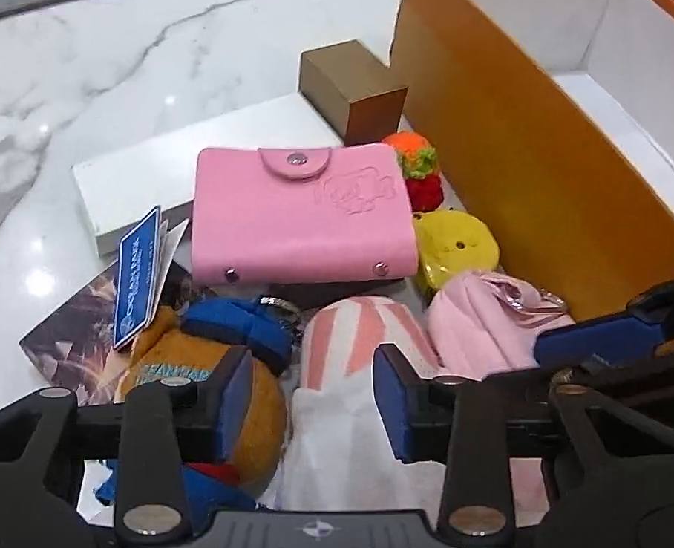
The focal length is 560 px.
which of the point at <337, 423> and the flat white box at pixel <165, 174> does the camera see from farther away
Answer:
The flat white box at pixel <165, 174>.
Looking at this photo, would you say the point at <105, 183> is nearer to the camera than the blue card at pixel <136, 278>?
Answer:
No.
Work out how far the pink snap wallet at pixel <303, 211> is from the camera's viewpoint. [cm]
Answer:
~24 centimetres.
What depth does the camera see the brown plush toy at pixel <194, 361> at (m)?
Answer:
~0.19 metres.
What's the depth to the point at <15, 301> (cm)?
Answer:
~25 centimetres.
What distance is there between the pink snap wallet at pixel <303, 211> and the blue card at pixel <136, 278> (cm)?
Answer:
~8 centimetres.
